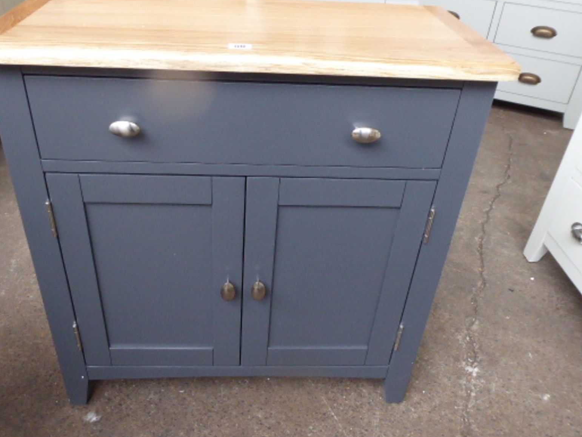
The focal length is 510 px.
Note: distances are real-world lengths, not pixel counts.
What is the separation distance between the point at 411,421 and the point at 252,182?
0.72 metres

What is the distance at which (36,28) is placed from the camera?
0.79 meters

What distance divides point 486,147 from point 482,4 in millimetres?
743

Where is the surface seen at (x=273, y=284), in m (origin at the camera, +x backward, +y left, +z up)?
(-1.03, 0.04, -0.13)

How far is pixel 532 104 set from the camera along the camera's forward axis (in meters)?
2.68

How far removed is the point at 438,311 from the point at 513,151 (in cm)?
119

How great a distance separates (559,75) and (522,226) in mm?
1067

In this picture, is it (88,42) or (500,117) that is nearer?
(88,42)

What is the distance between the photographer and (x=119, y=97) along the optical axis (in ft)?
2.52

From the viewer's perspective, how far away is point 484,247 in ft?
5.92

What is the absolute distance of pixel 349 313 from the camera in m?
1.09

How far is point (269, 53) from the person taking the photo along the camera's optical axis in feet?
2.44

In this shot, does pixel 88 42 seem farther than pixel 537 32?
No

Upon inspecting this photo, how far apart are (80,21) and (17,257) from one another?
3.28 ft

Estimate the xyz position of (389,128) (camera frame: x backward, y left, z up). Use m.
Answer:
(-0.84, -0.16, 0.15)

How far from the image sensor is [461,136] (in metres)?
0.86

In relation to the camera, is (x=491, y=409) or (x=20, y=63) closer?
(x=20, y=63)

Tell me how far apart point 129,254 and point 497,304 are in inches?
44.7

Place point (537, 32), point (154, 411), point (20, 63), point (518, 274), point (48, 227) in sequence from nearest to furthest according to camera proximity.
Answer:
point (20, 63) < point (48, 227) < point (154, 411) < point (518, 274) < point (537, 32)

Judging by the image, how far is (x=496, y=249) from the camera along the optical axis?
1.80m

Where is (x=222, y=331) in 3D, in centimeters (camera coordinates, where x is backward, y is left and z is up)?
(-109, 15, -24)

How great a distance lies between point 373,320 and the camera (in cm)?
110

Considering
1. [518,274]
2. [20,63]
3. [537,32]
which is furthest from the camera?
[537,32]
